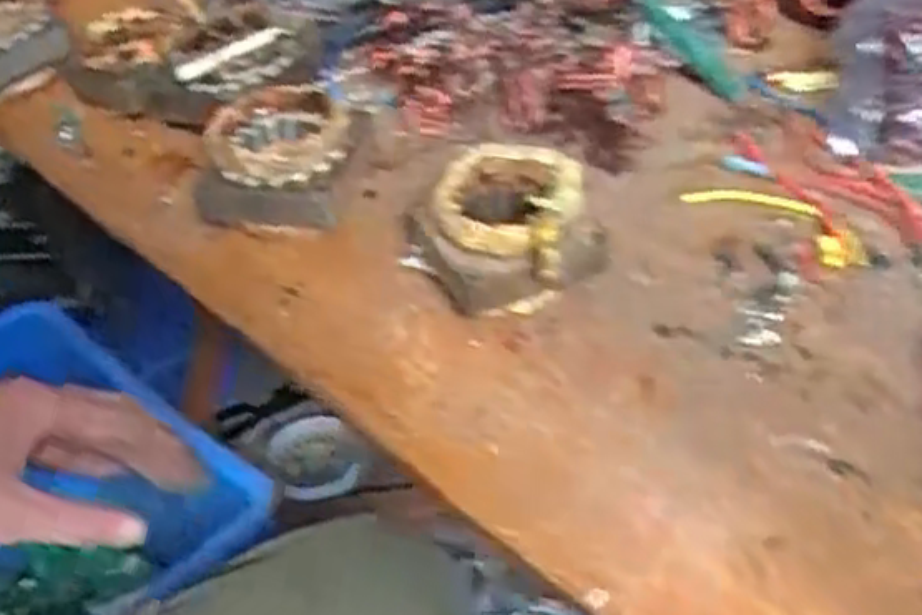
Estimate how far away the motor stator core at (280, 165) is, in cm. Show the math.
Endpoints: (204, 130), (369, 130)
Physical span ≈ 8.7 cm
Apparent span = 369 − 204 = 165 px
Focal length ≈ 1090 px
Distance = focal length × physical span ÷ apparent span = 1090 × 8.7 ÷ 165 = 57.5 cm
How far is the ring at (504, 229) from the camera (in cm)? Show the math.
Endpoints: (400, 259), (608, 258)
Physical span ≈ 9.7 cm
Apparent span = √((608 − 400)² + (259 − 258)²) = 208 px
Distance = focal length × physical span ÷ apparent span = 1090 × 9.7 ÷ 208 = 50.8 cm
